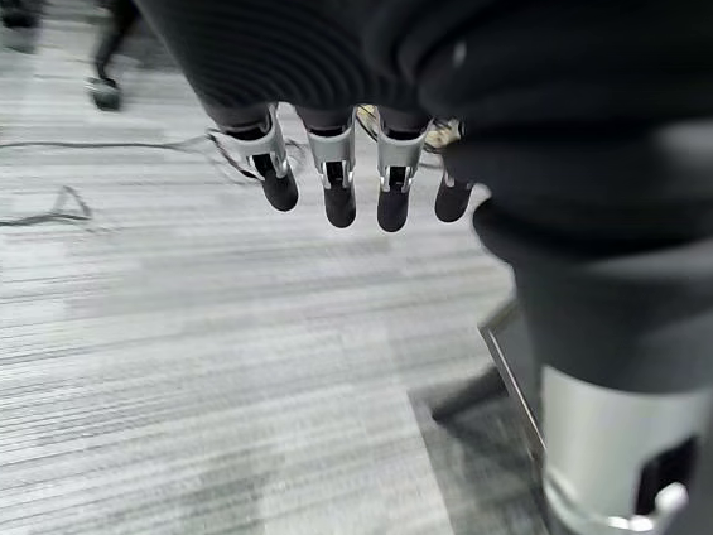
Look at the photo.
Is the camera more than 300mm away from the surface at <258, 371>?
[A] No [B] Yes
B
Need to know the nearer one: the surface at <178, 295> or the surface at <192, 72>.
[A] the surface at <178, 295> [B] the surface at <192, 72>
B
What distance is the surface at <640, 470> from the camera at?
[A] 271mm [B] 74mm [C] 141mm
B
